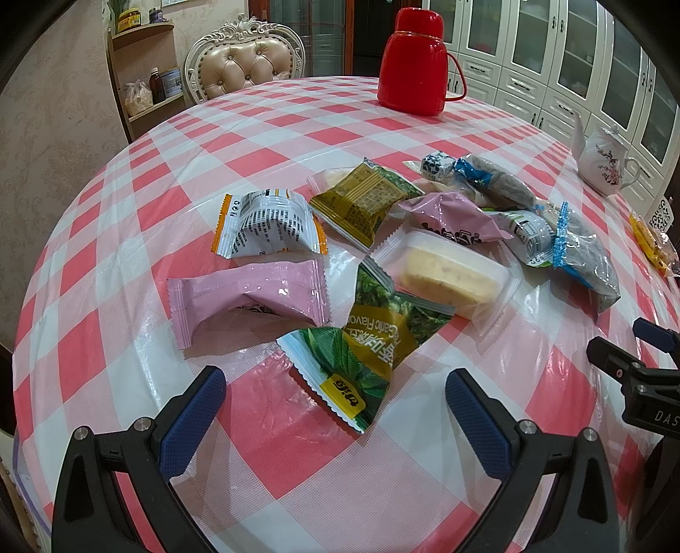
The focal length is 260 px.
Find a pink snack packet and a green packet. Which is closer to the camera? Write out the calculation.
Pink snack packet: pixel (291, 290), depth ≈ 12.4 cm
Green packet: pixel (348, 365), depth ≈ 9.9 cm
Compare the depths: 9.9 < 12.4
Closer to the camera: green packet
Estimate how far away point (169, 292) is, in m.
0.118
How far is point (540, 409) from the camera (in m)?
0.101
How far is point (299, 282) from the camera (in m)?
0.128
